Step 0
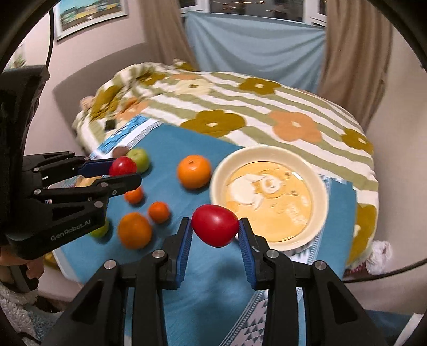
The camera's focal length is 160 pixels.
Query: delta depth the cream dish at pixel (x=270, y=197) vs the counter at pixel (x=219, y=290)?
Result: Roughly 0.077 metres.
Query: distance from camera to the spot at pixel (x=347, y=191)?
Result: Roughly 0.259 metres from the viewpoint.
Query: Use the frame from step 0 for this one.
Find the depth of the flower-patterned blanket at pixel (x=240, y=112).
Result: It's 0.754 metres away.
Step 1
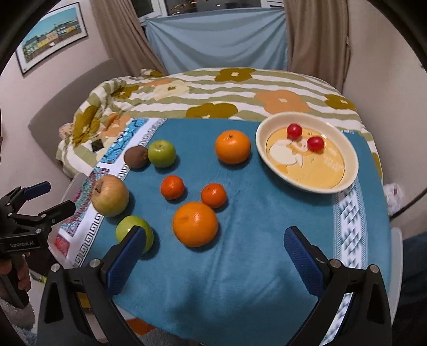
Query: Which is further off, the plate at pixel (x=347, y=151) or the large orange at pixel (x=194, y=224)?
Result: Looks like the plate.
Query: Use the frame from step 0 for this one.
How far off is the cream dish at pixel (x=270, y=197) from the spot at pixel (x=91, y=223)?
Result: I get 0.257 metres.
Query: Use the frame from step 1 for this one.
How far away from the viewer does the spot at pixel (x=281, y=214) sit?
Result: About 0.216 metres.
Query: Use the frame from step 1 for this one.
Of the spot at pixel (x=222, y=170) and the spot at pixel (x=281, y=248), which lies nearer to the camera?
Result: It looks like the spot at pixel (x=281, y=248) is nearer.
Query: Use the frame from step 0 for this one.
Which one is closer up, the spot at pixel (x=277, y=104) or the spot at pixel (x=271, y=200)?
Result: It's the spot at pixel (x=271, y=200).
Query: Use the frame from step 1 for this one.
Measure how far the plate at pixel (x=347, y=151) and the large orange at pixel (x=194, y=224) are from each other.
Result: 0.302 metres
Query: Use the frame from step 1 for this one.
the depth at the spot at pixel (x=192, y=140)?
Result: I'd estimate 0.338 metres.
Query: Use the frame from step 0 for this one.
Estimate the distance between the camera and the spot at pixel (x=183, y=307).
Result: Looks like 0.177 metres.
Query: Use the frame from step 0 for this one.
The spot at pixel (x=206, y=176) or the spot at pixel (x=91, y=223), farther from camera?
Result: It's the spot at pixel (x=206, y=176).
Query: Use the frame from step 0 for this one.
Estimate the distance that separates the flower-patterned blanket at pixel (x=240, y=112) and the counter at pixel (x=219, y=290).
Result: The distance is about 0.762 metres.
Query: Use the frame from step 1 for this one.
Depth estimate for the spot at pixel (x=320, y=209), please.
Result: Somewhere near 0.209 metres.
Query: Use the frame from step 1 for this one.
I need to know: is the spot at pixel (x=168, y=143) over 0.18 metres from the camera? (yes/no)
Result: Yes.
